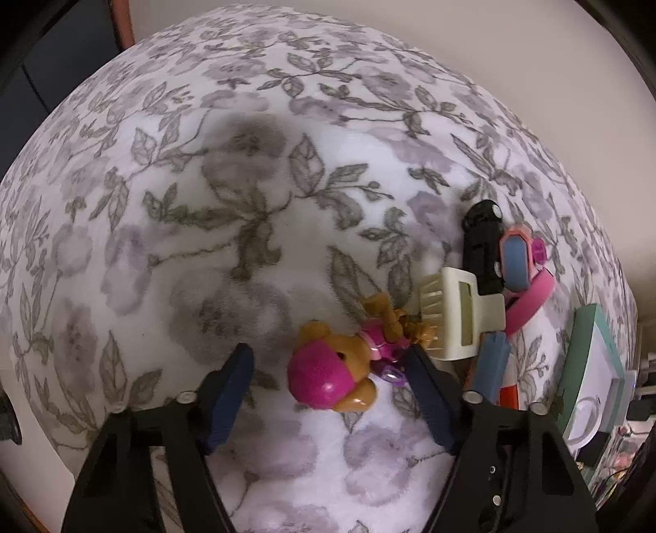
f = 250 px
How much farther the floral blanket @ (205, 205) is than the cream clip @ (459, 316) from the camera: 2 cm.
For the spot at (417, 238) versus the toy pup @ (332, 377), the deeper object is the spot at (417, 238).
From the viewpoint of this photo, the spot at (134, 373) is 12 cm away.
